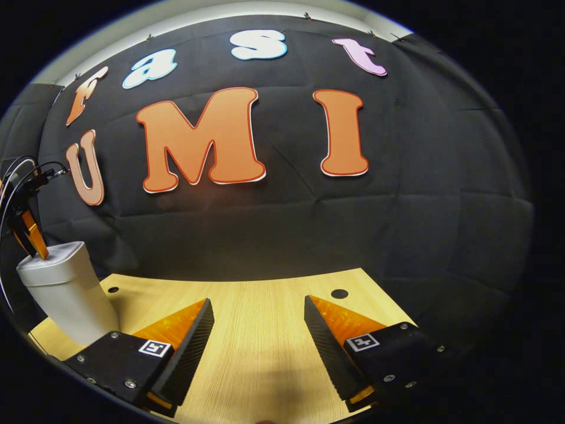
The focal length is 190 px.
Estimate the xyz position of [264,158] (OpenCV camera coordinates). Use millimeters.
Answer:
(-44, -164, 484)

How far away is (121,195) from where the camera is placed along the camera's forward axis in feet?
1.449

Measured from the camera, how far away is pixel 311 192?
530 millimetres

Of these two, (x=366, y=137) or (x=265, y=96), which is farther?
(x=366, y=137)

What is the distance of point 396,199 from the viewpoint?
1.897 feet

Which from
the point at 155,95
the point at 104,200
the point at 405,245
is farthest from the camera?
the point at 405,245

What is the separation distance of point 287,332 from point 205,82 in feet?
2.615

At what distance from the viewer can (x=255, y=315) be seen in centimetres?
42.2

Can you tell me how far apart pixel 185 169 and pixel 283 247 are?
39.0 centimetres

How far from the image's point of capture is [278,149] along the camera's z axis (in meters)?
0.483

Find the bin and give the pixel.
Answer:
[65, 294]

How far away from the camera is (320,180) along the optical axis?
0.523 metres

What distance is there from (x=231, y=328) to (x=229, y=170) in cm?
46.5

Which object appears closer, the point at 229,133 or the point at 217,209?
the point at 229,133

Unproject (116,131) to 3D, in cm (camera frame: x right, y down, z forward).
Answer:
(-52.4, -31.5, 37.9)

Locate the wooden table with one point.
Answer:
(256, 353)

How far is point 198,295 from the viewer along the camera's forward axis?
1.633ft

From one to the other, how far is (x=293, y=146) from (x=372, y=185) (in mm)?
281

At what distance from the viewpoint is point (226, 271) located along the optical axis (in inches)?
22.72
